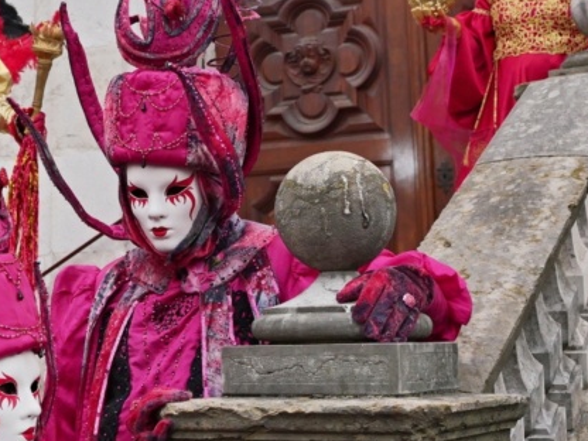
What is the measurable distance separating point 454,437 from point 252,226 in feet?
3.18

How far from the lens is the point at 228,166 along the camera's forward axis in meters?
2.99

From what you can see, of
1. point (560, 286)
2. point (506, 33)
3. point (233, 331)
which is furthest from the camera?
point (506, 33)

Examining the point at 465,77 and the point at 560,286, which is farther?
the point at 465,77

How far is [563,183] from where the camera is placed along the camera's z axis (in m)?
3.59

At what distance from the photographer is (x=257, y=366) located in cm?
243

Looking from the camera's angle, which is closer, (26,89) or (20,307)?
(20,307)

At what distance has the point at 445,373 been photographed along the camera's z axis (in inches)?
98.8

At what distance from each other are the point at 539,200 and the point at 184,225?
1025mm

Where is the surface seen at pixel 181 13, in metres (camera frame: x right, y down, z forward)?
(-0.26, -0.48, 3.12)

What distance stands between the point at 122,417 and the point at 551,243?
1.13 m

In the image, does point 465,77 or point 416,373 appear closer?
point 416,373

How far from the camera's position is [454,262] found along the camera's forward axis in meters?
3.25

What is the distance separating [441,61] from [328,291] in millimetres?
2927

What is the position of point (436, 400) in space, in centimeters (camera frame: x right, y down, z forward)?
(24, 30, 229)

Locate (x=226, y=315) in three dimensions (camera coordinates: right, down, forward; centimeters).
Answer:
(-15, 21, 302)

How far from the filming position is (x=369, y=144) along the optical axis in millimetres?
6779

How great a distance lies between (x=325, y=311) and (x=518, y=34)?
293 cm

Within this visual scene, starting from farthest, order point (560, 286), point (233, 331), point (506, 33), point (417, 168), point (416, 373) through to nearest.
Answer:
point (417, 168) > point (506, 33) > point (560, 286) > point (233, 331) > point (416, 373)

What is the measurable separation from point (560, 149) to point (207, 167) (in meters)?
1.18

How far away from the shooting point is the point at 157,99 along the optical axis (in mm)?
3019

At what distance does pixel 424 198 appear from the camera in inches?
258

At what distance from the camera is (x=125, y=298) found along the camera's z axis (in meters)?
3.16
